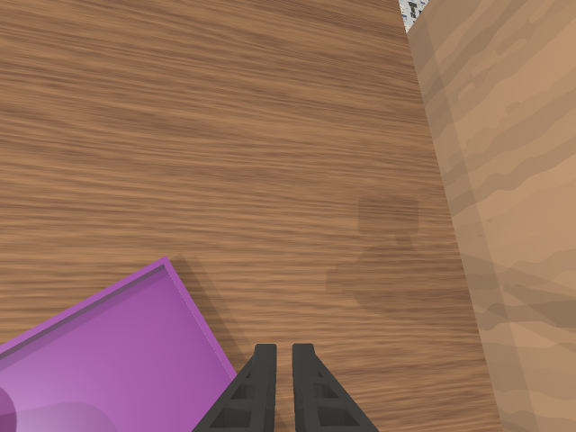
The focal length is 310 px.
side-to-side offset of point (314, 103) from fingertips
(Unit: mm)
Right 41 millimeters
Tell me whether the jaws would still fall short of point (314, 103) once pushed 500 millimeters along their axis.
No
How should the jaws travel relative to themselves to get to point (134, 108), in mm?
Left 166 millimeters, up 157 millimeters and forward 244 millimeters
